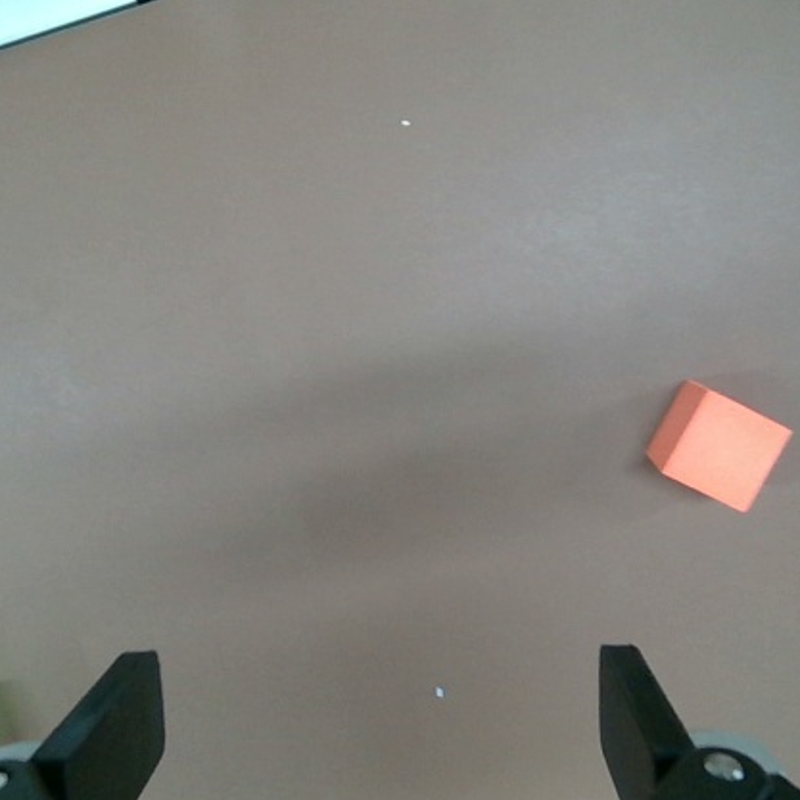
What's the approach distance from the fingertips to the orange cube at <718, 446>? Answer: Around 31.5 cm
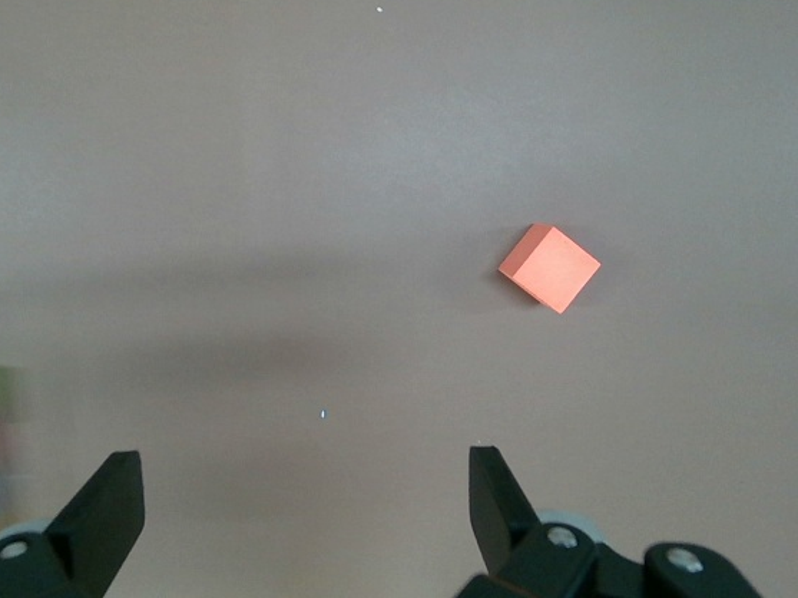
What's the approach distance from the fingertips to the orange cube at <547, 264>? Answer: Around 36.5 cm
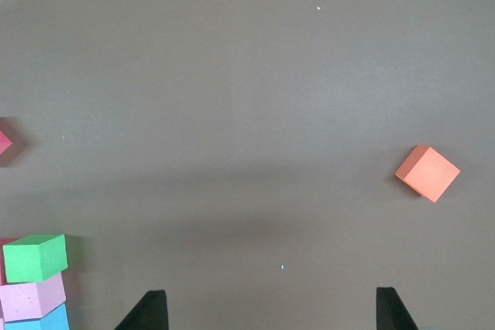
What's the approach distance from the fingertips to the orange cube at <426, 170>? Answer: Around 36.5 cm
